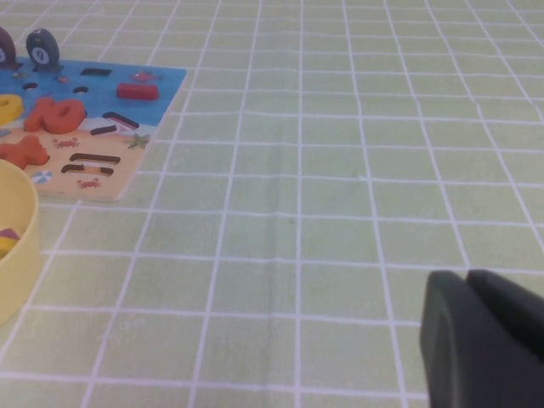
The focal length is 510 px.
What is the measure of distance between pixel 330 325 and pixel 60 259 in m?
0.16

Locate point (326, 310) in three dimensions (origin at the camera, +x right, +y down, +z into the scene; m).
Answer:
(0.032, 0.052, 0.267)

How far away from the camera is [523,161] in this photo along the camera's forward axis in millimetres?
363

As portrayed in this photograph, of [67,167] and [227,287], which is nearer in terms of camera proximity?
[227,287]

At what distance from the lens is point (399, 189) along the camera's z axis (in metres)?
0.34

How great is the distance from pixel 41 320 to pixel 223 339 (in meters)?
0.09

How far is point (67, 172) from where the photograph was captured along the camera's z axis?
1.158 feet

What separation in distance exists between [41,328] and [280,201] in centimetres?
15.7

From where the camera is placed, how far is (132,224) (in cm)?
31.7

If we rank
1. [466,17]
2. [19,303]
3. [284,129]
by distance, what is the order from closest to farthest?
[19,303]
[284,129]
[466,17]

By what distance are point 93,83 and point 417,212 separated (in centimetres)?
29.0

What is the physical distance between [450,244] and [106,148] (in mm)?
243

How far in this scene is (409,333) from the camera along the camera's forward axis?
25.7 centimetres

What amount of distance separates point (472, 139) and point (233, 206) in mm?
188

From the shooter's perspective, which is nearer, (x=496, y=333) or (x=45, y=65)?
(x=496, y=333)

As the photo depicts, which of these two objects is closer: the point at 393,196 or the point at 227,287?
the point at 227,287

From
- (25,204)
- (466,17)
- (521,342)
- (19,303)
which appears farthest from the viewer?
(466,17)

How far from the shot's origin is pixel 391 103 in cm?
42.3

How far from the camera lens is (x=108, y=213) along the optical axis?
1.066ft

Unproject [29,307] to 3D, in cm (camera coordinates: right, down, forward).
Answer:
(-12.3, 5.1, 27.0)

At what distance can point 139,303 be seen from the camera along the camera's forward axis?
271 mm

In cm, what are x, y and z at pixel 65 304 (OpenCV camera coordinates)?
(-10.4, 5.0, 27.1)

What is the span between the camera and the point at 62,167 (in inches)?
14.00
